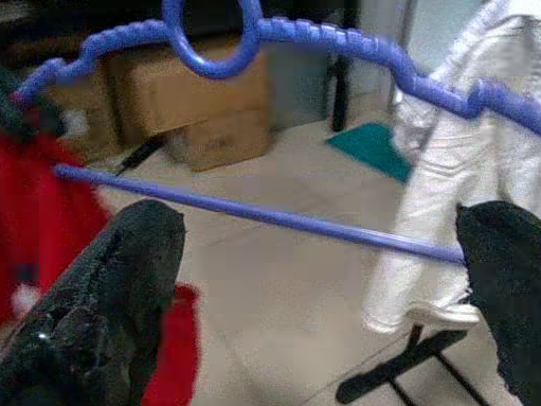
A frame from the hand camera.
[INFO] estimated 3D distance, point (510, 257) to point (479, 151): 0.475 m
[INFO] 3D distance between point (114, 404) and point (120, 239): 0.027 m
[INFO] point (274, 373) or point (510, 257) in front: Point (510, 257)
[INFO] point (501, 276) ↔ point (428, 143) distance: 0.478 m
